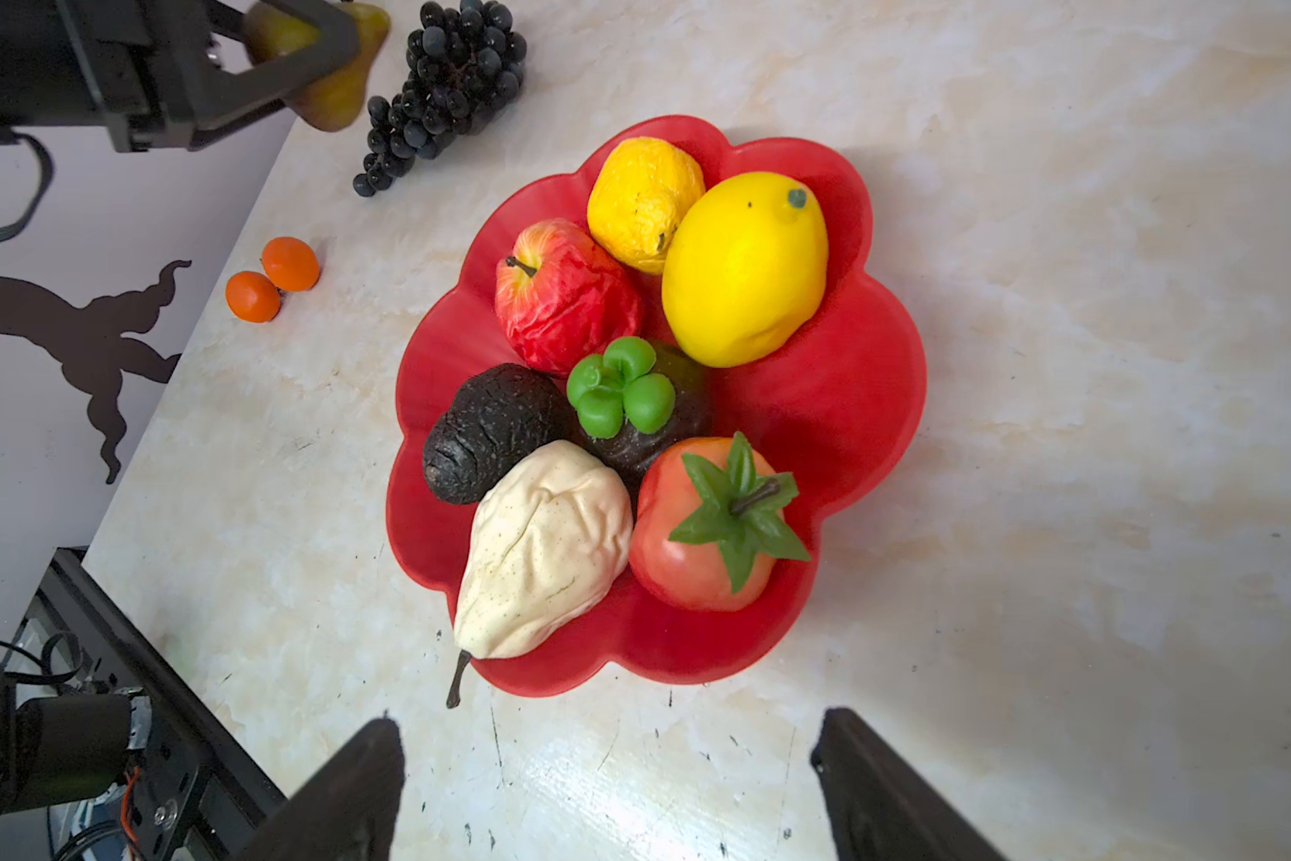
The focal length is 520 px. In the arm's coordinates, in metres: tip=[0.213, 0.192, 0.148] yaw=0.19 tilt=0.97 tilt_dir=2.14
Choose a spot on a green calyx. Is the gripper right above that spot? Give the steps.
Green calyx: pixel (740, 522)
Spot straight below the gripper: (777, 721)
Offset right in the picture ≈ 0.008 m, after correcting for the viewing angle (in raw pixels, the point is left of the landing spot)
Offset up in the picture ≈ 0.058 m
Picture right, in the arm's axes = (cos(yaw), sin(yaw)) = (cos(0.19), sin(0.19)) = (0.982, 0.189)
Picture up, in the arm's axes = (-sin(yaw), cos(yaw)) = (-0.189, 0.982)
Move = offset right × picture right + offset up × picture up = 0.008 × (0.982, 0.189) + 0.058 × (-0.189, 0.982) = (-0.003, 0.058) m
Target = tip + move = (0.213, 0.192) + (-0.003, 0.058) = (0.210, 0.250) m
Distance to move = √((-0.003)² + 0.058²) = 0.058 m
Lined up (within 0.02 m)? 0.058 ≥ 0.02, so no
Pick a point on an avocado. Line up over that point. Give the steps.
Avocado: pixel (507, 415)
Spot straight below the gripper: (777, 721)
Offset right in the picture ≈ -0.094 m
Offset up in the picture ≈ 0.117 m
Picture right, in the arm's axes = (cos(yaw), sin(yaw)) = (cos(0.19), sin(0.19)) = (0.982, 0.189)
Picture up, in the arm's axes = (-sin(yaw), cos(yaw)) = (-0.189, 0.982)
Move = offset right × picture right + offset up × picture up = -0.094 × (0.982, 0.189) + 0.117 × (-0.189, 0.982) = (-0.114, 0.097) m
Target = tip + move = (0.213, 0.192) + (-0.114, 0.097) = (0.099, 0.289) m
Distance to move = √((-0.114)² + 0.097²) = 0.150 m
Lined up before the move (within 0.02 m)? 0.150 ≥ 0.02, so no
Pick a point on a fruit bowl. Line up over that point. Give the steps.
Fruit bowl: pixel (828, 402)
Spot straight below the gripper: (777, 721)
Offset right in the picture ≈ 0.039 m
Offset up in the picture ≈ 0.111 m
Picture right, in the arm's axes = (cos(yaw), sin(yaw)) = (cos(0.19), sin(0.19)) = (0.982, 0.189)
Picture up, in the arm's axes = (-sin(yaw), cos(yaw)) = (-0.189, 0.982)
Move = offset right × picture right + offset up × picture up = 0.039 × (0.982, 0.189) + 0.111 × (-0.189, 0.982) = (0.017, 0.116) m
Target = tip + move = (0.213, 0.192) + (0.017, 0.116) = (0.230, 0.308) m
Distance to move = √(0.017² + 0.116²) = 0.117 m
Lined up before the move (within 0.02 m)? 0.117 ≥ 0.02, so no
